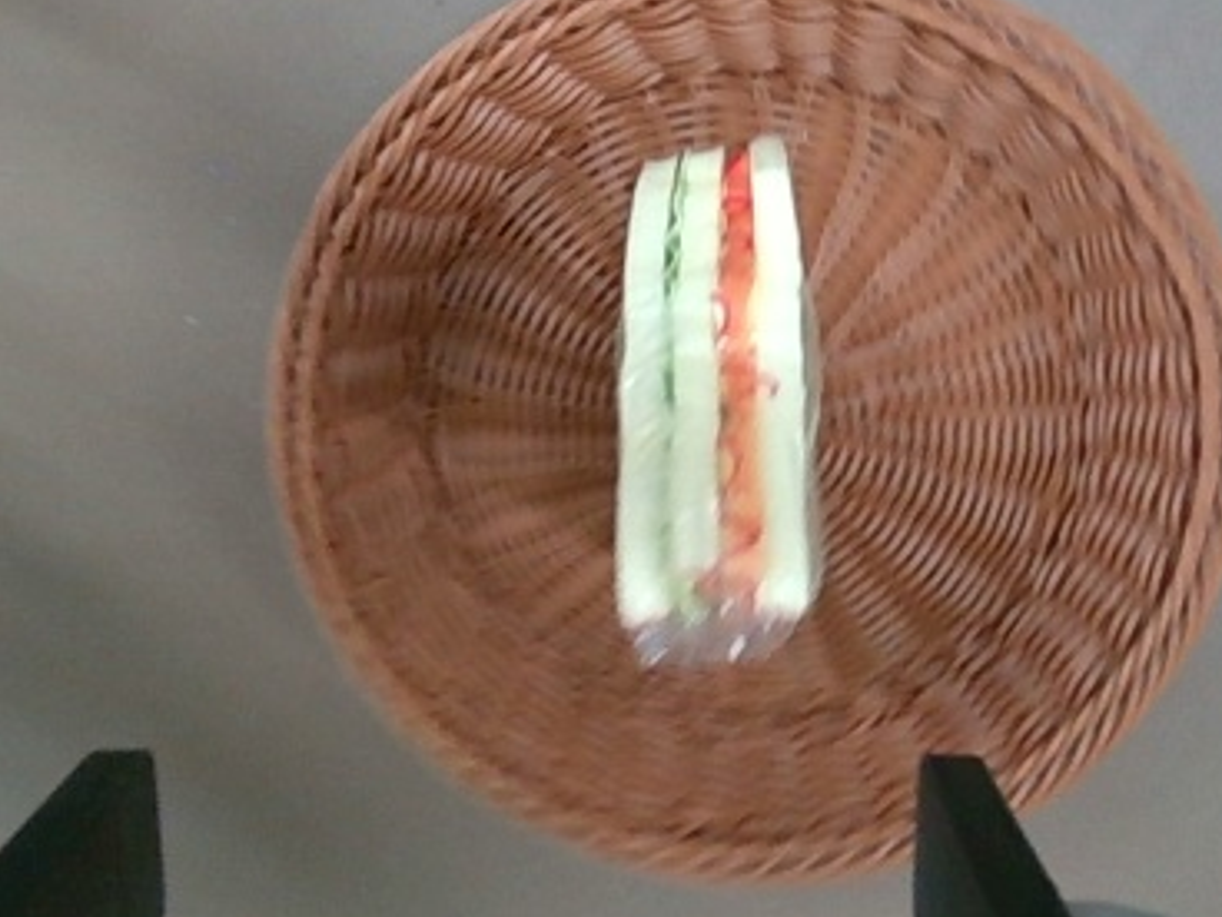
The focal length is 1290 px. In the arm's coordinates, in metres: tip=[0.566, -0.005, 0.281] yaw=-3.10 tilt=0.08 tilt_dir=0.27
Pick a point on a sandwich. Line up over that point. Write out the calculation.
Sandwich: at (722, 407)
Spot straight below the gripper: (649, 430)
Error right in the picture: about 0.019 m
Error up in the picture: about 0.006 m
Picture right, in the arm's axes = (cos(yaw), sin(yaw)) = (cos(-3.10), sin(-3.10)) = (-0.999, -0.042)
Picture up, in the arm's axes = (-sin(yaw), cos(yaw)) = (0.042, -0.999)
Move = error right * picture right + error up * picture up = 0.019 * (-0.999, -0.042) + 0.006 * (0.042, -0.999) = (-0.019, -0.007) m
Target = tip + move = (0.566, -0.005) + (-0.019, -0.007) = (0.547, -0.012) m
Length of the move = sqrt((-0.019)^2 + (-0.007)^2) = 0.02025 m
Lined up before the move (within 0.02 m)? 0.02025 >= 0.02, so no
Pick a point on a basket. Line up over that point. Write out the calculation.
Basket: at (1031, 380)
Spot straight below the gripper: (649, 430)
Error right in the picture: about 0.118 m
Error up in the picture: about -0.004 m
Picture right, in the arm's axes = (cos(yaw), sin(yaw)) = (cos(-3.10), sin(-3.10)) = (-0.999, -0.042)
Picture up, in the arm's axes = (-sin(yaw), cos(yaw)) = (0.042, -0.999)
Move = error right * picture right + error up * picture up = 0.118 * (-0.999, -0.042) + (-0.004) * (0.042, -0.999) = (-0.118, -0.001) m
Target = tip + move = (0.566, -0.005) + (-0.118, -0.001) = (0.448, -0.006) m
Length of the move = sqrt((-0.118)^2 + (-0.001)^2) = 0.118 m
Lined up before the move (within 0.02 m)? 0.118 >= 0.02, so no
